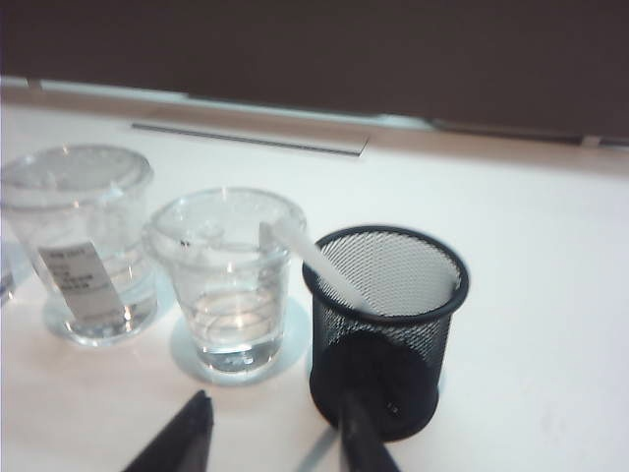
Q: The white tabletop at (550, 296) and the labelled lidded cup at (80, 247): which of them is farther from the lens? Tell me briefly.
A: the white tabletop
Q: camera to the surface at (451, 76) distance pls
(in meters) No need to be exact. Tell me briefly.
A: It's 0.67 metres away.
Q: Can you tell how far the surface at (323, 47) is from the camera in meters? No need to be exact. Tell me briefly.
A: About 0.69 metres from the camera.
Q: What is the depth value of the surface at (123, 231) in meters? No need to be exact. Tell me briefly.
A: Roughly 0.28 metres from the viewpoint.
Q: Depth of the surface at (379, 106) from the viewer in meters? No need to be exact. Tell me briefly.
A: That's 0.72 metres.
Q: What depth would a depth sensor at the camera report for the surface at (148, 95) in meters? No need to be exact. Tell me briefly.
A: 0.85 metres from the camera.
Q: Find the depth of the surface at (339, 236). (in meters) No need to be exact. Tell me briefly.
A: It's roughly 0.28 metres from the lens.
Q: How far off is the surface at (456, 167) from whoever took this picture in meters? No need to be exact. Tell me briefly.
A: It's 0.60 metres away.
